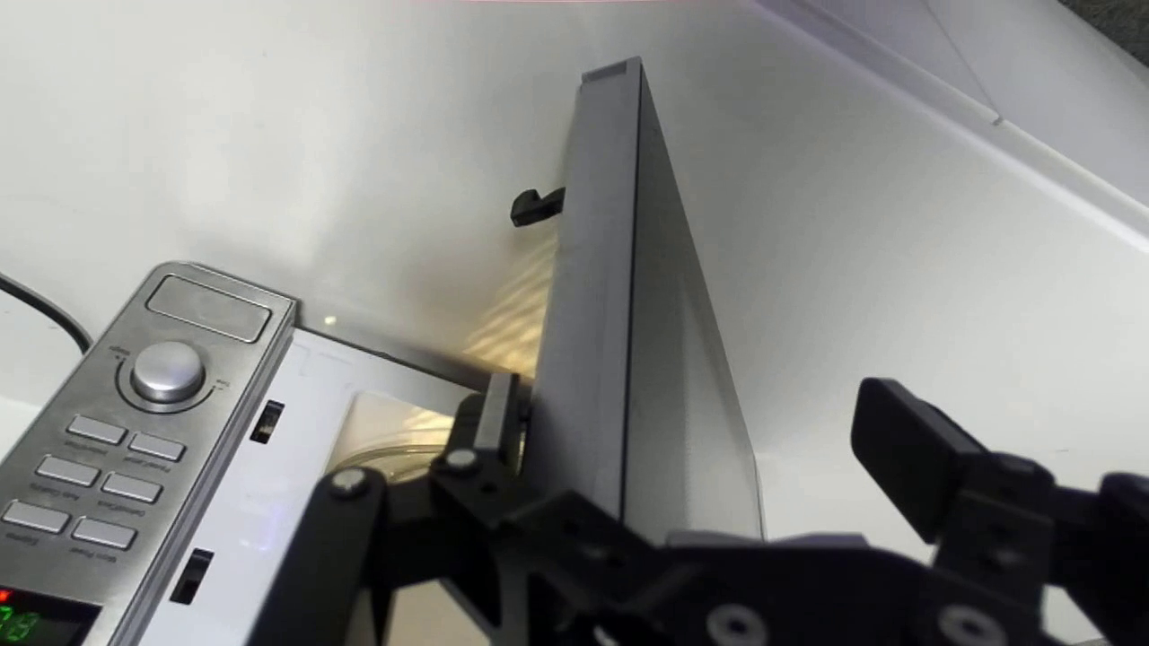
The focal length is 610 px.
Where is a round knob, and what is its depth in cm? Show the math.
Location: (169, 366)
Opposite edges: (167, 342), (167, 402)
Apparent size = 402 - 342 = 60 px
True size ≈ 3.2 cm
Distance from the camera = focal length × true size / apparent size = 610 × 3.2 / 60 = 32.5 cm
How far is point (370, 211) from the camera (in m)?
0.342
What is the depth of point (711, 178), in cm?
30.4
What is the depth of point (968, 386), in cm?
40.7
